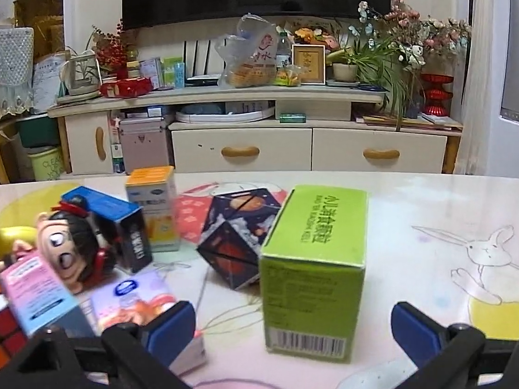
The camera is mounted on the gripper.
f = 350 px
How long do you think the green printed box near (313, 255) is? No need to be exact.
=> The overall length of the green printed box near (313, 255) works out to 4 in.
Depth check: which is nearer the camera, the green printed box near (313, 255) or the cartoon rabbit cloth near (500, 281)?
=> Of the cartoon rabbit cloth near (500, 281) and the green printed box near (313, 255), the one nearer the lens is the green printed box.
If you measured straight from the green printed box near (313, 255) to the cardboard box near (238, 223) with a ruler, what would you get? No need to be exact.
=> The cardboard box near (238, 223) lies at a distance from the green printed box near (313, 255) of about 3 in.
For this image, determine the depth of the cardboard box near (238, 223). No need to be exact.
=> Along the camera's viewing axis, the cardboard box near (238, 223) is 8 in out.
